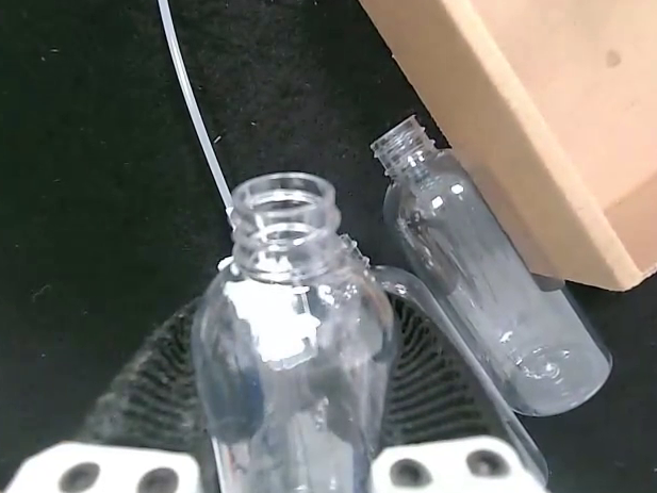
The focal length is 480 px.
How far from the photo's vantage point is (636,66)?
0.649 feet

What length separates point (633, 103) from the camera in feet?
0.652

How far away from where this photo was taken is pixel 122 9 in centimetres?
17.4

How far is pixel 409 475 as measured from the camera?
0.259 feet

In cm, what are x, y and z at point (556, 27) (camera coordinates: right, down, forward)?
(9.0, -8.7, 19.3)

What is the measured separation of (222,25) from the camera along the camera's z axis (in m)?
0.178

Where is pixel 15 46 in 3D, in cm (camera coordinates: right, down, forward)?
(-11.2, -7.2, 17.1)

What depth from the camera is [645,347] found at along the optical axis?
208 mm

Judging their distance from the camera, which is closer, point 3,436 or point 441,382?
point 441,382

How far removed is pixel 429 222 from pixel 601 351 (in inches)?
2.88

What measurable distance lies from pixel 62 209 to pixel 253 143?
0.243 ft

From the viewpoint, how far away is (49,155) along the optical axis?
0.174 metres

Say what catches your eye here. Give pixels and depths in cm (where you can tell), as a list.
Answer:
- clear bottle (289, 310)
- cardboard box (540, 119): 12.7 cm
- tube (194, 110): 17.8 cm

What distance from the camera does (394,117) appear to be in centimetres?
18.7

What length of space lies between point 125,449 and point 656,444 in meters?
0.226

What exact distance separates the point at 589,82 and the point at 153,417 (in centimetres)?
19.9

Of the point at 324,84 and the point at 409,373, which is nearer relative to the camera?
the point at 409,373

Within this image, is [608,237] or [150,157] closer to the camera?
[608,237]
